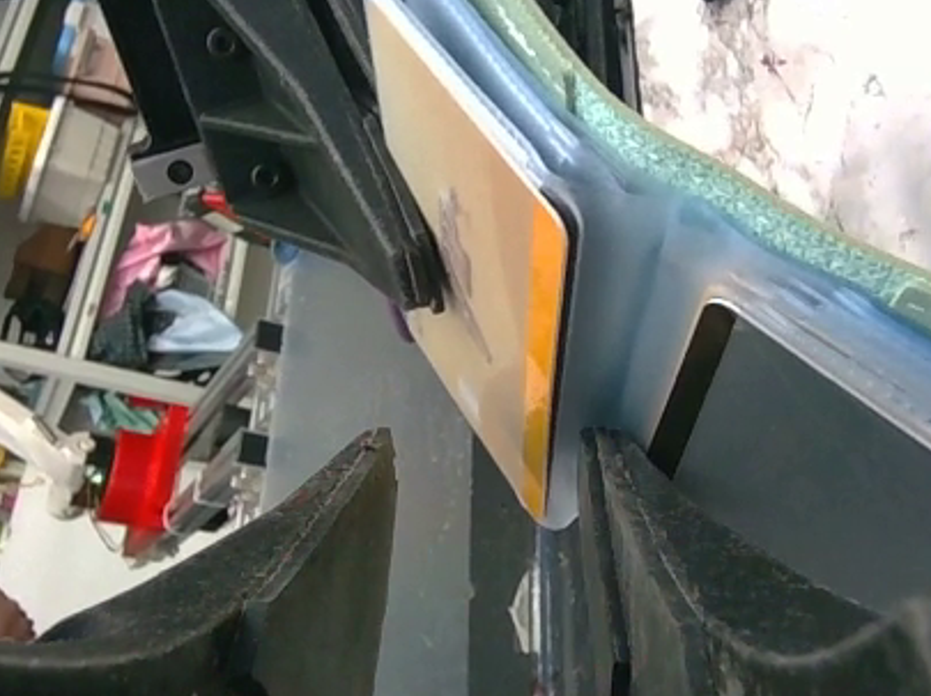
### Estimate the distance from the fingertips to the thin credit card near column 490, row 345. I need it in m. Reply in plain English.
My estimate: 0.017 metres.

